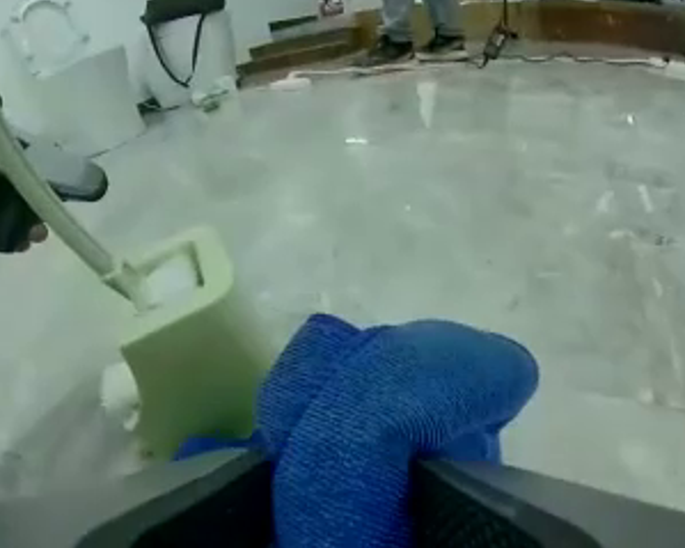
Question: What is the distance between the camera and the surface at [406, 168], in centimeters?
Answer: 49.6 centimeters from the camera.

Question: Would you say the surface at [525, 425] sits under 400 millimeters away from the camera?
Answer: Yes

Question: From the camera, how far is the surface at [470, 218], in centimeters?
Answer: Roughly 36.6 centimeters.

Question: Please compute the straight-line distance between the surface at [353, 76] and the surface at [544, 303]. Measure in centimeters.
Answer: That's roughly 134.9 centimeters.

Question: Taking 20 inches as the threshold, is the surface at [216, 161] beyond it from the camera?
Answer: Yes

